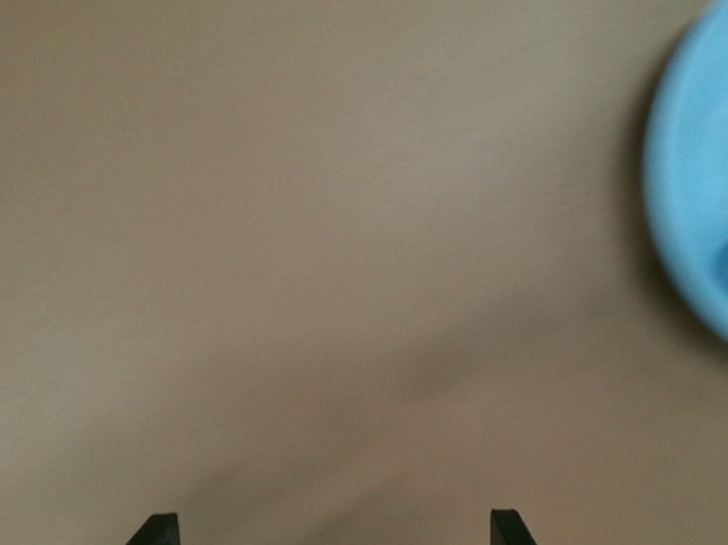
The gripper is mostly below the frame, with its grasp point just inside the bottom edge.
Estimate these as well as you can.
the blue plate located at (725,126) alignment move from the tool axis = right by 18 centimetres, up by 15 centimetres
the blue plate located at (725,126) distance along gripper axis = 10 centimetres
